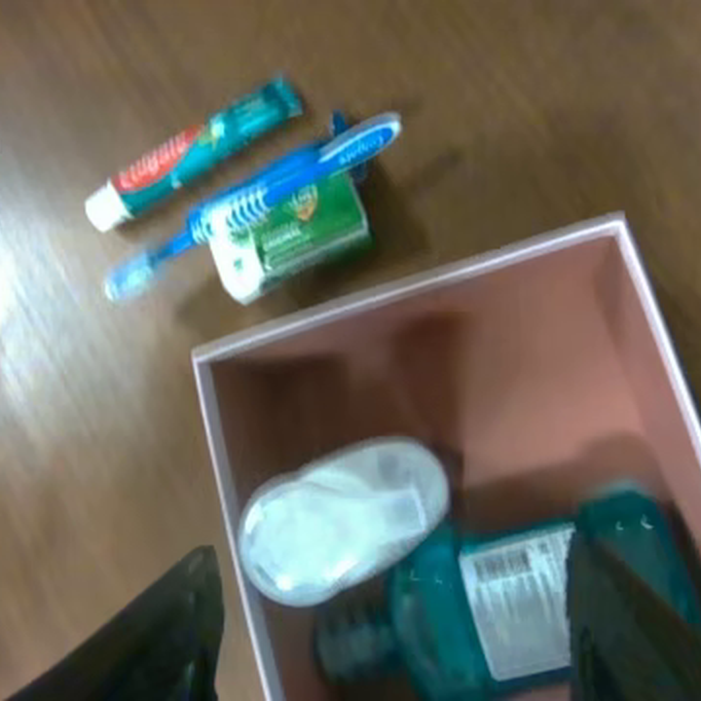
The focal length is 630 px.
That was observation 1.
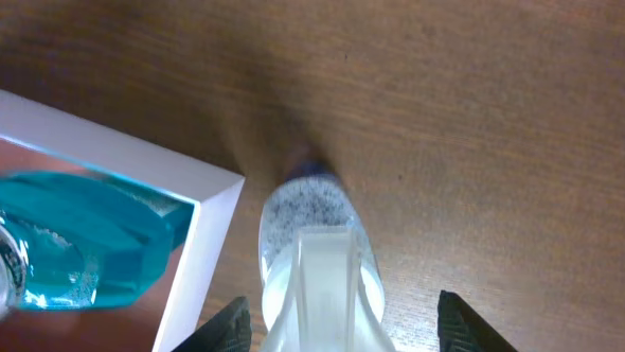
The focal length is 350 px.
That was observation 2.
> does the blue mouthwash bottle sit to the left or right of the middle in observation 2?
left
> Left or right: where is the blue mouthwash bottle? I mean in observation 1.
right
